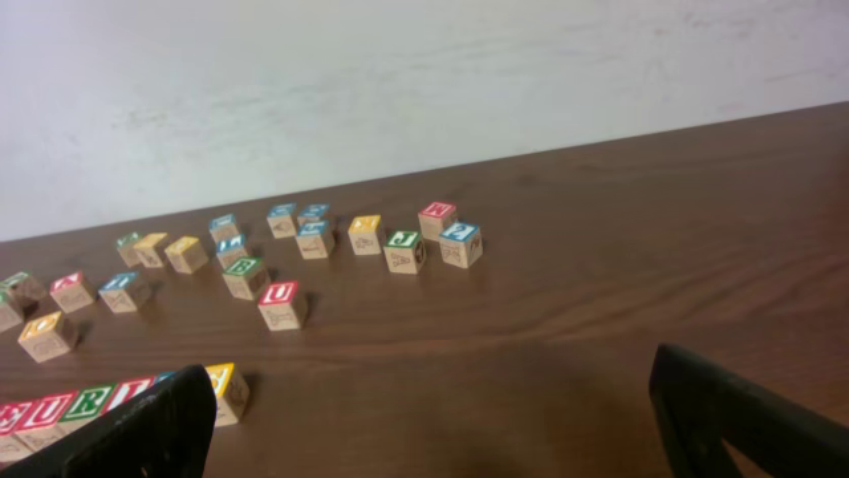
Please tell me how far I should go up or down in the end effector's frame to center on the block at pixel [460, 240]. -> down by 9.5cm
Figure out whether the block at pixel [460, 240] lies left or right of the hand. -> right
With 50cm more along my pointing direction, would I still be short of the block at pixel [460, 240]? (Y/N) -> N
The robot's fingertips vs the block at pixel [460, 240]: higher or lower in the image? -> lower
